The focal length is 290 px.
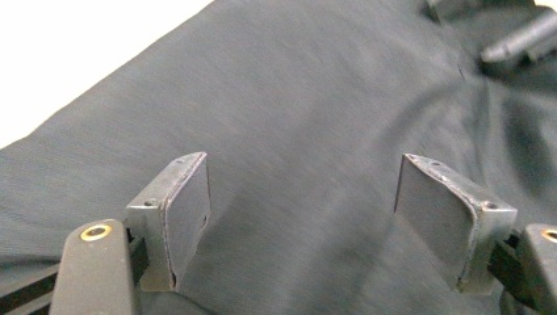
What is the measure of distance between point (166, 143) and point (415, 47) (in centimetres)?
17.3

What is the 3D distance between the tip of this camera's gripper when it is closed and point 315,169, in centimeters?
2.5

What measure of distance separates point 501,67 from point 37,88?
266 millimetres

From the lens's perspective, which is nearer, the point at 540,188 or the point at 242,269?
the point at 242,269

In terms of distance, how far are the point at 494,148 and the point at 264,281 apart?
5.68 inches

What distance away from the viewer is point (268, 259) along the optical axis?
0.378 ft

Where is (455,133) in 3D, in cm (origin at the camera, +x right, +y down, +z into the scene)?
(9.9, -1.4, 15.9)

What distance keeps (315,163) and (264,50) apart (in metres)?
0.083

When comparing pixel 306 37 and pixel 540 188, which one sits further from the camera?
pixel 306 37

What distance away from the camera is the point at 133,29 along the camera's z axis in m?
0.176

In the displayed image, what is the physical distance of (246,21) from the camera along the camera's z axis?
189 mm

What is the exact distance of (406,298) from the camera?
113mm

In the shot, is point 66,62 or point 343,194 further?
point 66,62

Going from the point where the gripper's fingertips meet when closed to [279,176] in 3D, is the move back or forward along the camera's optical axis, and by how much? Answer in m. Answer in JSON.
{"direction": "forward", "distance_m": 0.020}

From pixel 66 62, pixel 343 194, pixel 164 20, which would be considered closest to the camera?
pixel 343 194

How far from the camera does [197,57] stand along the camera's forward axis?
0.166 metres

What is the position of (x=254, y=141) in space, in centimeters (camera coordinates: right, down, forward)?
(-1.2, -0.8, 14.1)

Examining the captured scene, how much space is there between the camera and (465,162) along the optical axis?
148 mm

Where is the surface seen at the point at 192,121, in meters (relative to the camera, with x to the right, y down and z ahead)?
(-0.043, -0.018, 0.143)

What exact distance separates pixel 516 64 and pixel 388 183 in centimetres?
12.5

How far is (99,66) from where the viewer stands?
0.519ft

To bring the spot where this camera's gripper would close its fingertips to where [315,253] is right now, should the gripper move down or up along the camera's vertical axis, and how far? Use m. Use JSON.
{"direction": "down", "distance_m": 0.033}

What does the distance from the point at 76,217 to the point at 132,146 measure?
0.122ft

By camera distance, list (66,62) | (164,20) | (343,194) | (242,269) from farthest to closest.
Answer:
(164,20) > (66,62) > (343,194) > (242,269)

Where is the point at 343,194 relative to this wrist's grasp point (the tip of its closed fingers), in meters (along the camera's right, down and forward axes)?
(0.021, 0.010, 0.019)

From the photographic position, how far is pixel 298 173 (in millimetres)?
135

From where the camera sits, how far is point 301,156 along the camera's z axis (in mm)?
139
